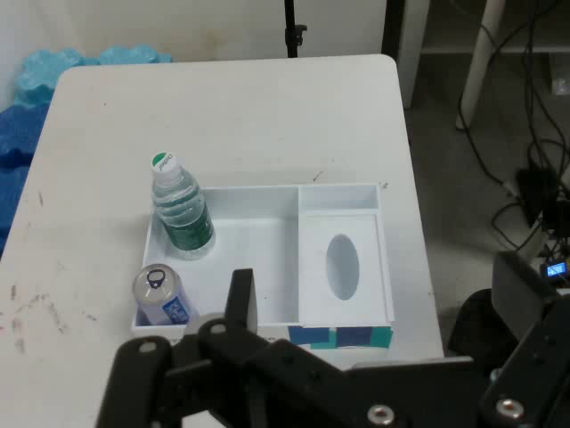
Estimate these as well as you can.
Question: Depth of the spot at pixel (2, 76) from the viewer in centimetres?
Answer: 102.0cm

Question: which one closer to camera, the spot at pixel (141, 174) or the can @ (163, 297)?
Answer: the can @ (163, 297)

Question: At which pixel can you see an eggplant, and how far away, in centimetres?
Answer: I'd need a view that shows the eggplant, and this one doesn't.

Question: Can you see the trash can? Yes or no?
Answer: no

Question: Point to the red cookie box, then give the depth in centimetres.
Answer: I can't tell, because I don't see any red cookie box.

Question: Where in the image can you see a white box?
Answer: (267, 200)

